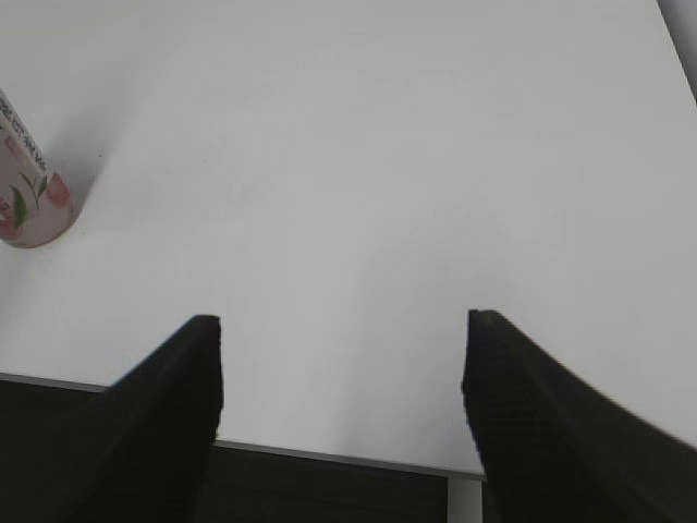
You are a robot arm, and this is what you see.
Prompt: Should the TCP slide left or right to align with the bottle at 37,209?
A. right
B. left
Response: B.

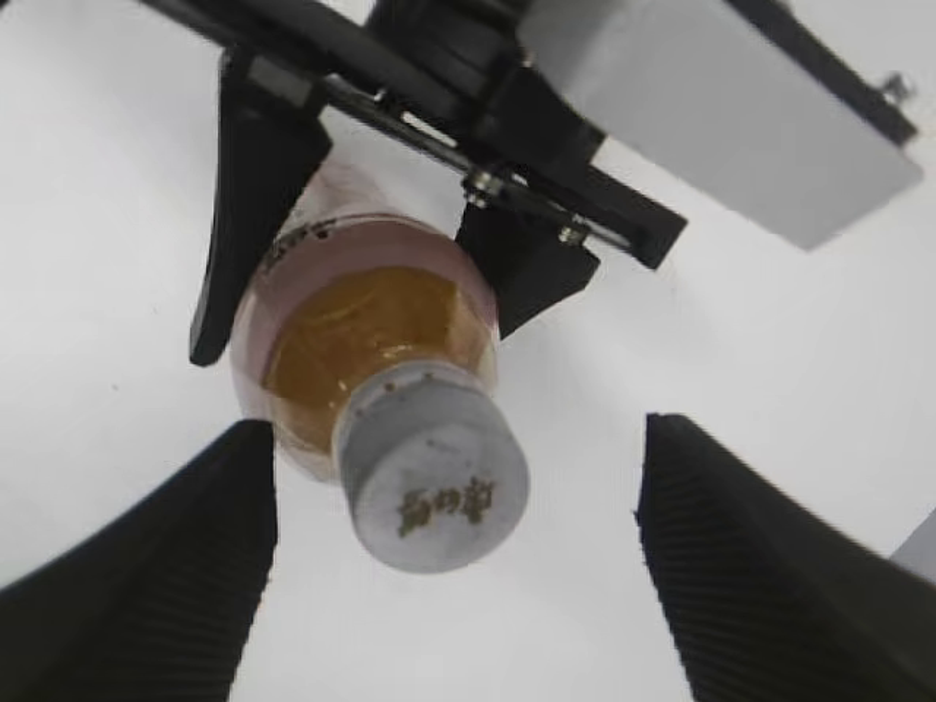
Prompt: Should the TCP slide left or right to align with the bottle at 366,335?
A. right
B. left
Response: B.

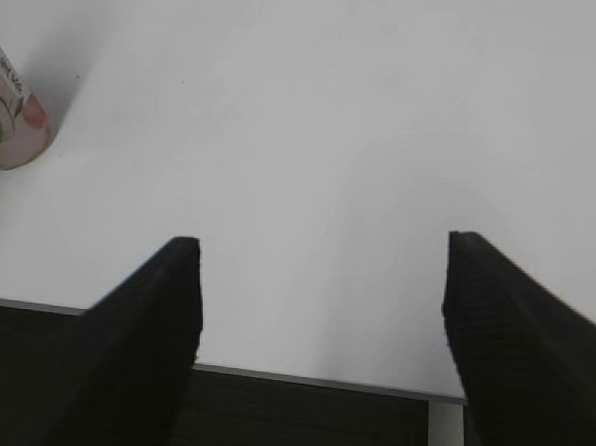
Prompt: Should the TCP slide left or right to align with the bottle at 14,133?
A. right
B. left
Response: B.

